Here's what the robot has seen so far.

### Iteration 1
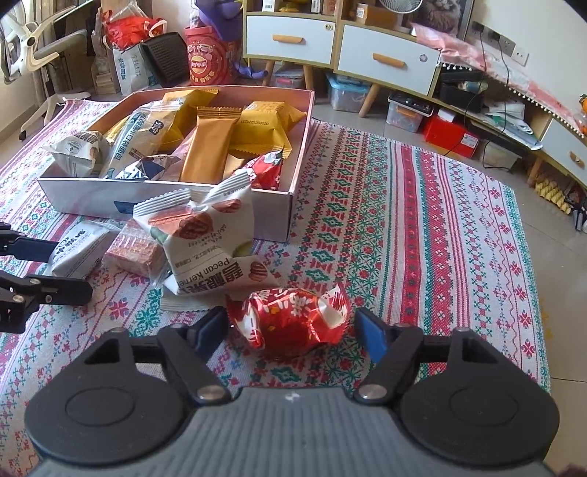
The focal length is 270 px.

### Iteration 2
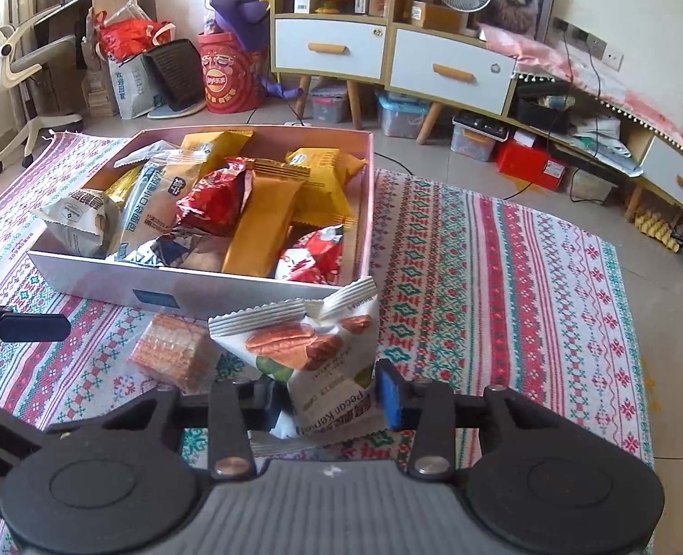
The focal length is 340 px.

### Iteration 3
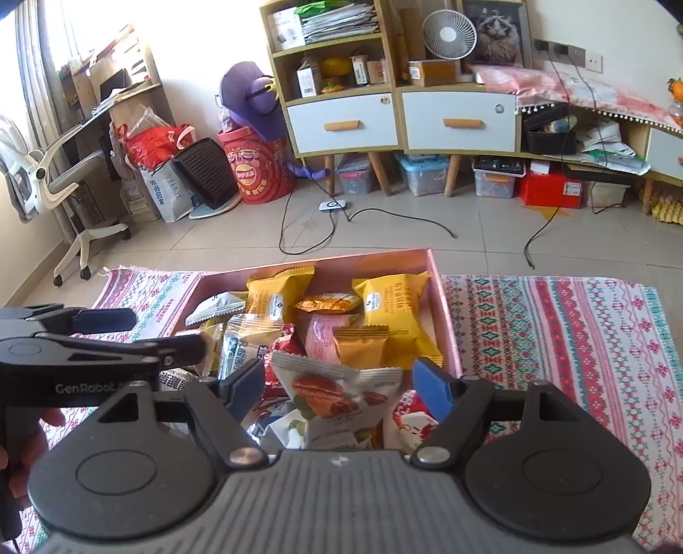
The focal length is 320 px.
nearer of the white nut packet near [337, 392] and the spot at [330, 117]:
The white nut packet near [337, 392].
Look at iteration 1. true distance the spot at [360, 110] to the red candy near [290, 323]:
1.145 metres.
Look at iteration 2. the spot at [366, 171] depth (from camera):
0.267 metres.
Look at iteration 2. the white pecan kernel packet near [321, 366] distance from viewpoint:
0.116 metres.
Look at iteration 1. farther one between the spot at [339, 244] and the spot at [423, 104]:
The spot at [423, 104].
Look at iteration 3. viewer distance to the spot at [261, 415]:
0.204 metres.
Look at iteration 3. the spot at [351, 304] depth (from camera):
0.277 metres.
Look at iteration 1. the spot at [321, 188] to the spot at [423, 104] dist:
0.972 metres.
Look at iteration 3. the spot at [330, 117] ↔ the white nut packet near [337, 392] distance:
1.008 metres.
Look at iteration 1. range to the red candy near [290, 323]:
0.131 metres.
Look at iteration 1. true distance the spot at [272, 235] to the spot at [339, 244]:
0.050 metres.
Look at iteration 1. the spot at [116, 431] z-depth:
0.036 metres.
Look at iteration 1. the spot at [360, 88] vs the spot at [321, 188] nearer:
The spot at [321, 188].
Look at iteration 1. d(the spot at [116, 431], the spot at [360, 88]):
1.202 metres.
